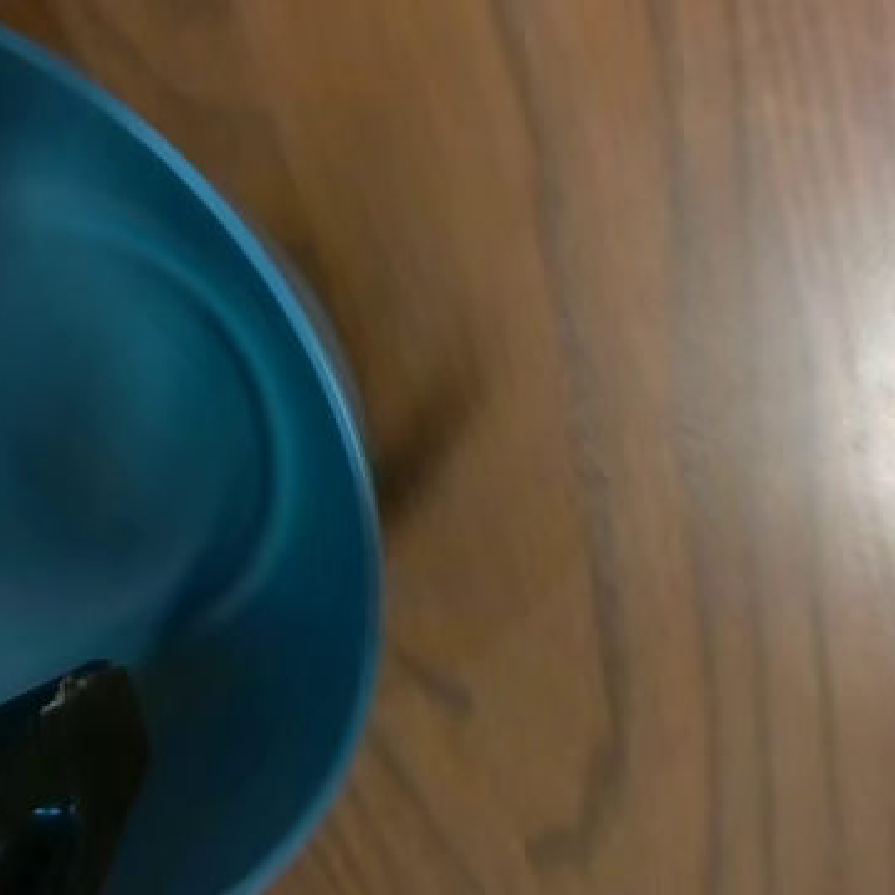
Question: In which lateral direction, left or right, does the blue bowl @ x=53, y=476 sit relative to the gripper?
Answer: left

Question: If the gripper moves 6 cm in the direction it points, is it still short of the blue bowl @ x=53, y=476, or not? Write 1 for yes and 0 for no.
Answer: 1

